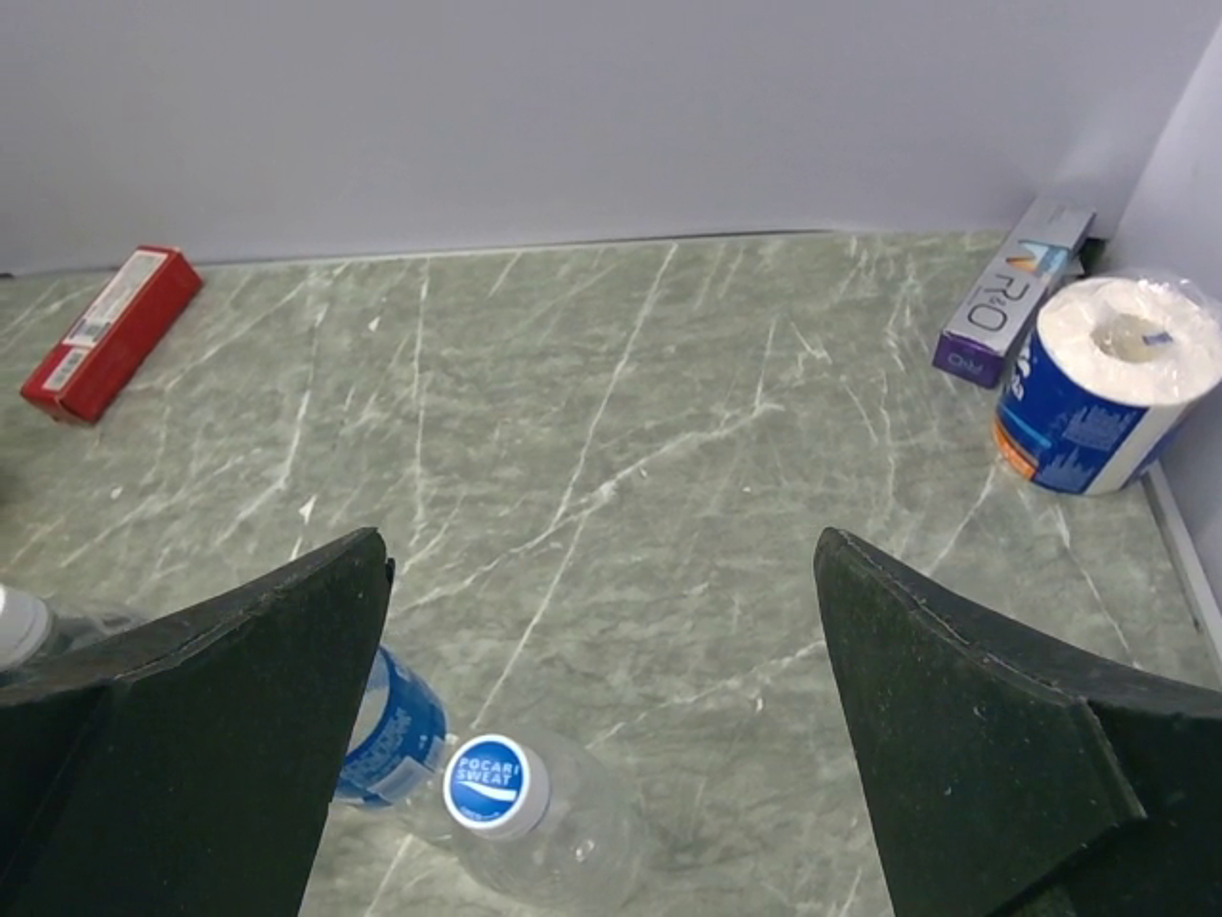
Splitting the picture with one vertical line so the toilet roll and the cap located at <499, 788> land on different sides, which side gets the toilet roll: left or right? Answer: Right
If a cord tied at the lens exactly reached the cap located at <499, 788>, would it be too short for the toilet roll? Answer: Yes
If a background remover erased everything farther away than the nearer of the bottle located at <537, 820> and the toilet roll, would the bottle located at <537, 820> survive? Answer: Yes
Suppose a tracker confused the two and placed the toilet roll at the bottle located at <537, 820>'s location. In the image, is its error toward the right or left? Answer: Left
